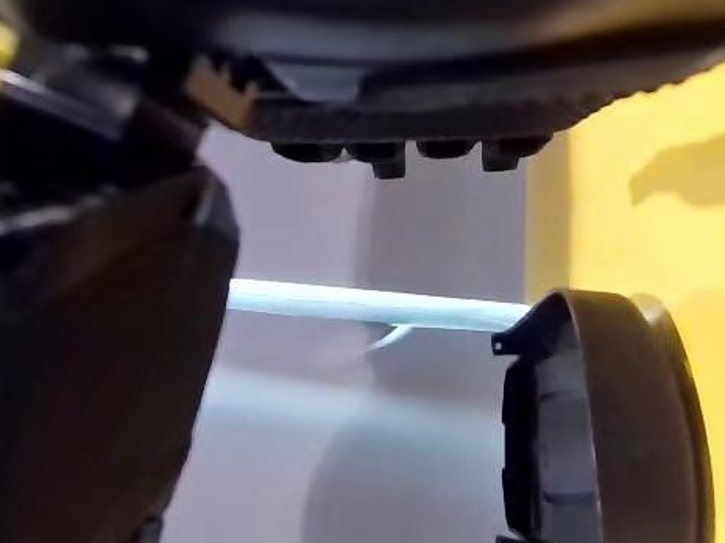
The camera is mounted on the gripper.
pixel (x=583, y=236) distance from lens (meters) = 0.336
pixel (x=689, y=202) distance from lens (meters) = 0.203
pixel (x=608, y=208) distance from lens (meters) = 0.296
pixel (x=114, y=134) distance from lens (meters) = 0.054
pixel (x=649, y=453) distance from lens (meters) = 0.145
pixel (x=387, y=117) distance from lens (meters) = 0.070
